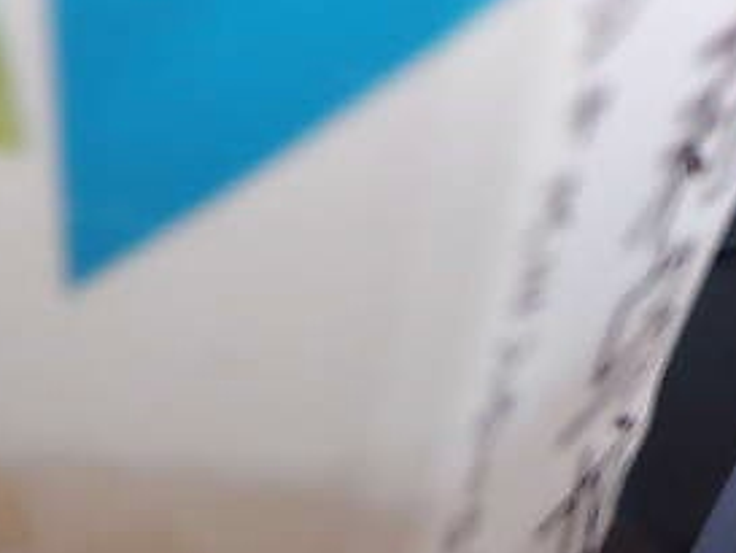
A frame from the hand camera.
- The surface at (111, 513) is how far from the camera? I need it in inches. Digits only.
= 2.4
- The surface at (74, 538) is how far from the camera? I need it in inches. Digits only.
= 2.4
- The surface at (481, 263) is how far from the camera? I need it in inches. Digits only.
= 2.2
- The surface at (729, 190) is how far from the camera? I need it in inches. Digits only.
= 2.6
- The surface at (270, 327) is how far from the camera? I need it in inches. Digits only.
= 2.1
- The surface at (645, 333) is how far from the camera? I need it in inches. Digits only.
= 2.7
